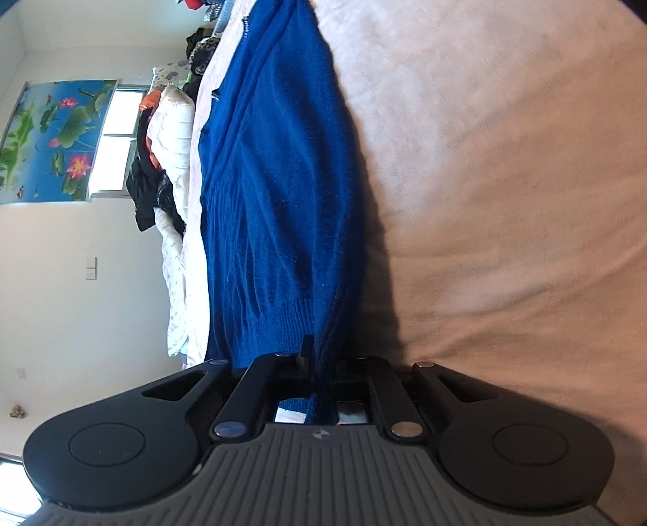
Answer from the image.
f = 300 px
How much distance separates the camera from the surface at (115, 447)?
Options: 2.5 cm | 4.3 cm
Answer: 4.3 cm
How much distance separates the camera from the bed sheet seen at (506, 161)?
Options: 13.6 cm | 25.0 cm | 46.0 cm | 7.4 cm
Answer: 7.4 cm
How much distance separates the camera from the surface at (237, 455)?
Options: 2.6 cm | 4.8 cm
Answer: 4.8 cm
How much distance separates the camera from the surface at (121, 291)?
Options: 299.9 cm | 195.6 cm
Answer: 195.6 cm
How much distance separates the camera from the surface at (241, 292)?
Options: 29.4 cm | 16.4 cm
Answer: 29.4 cm
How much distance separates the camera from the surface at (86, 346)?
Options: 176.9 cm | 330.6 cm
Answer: 176.9 cm
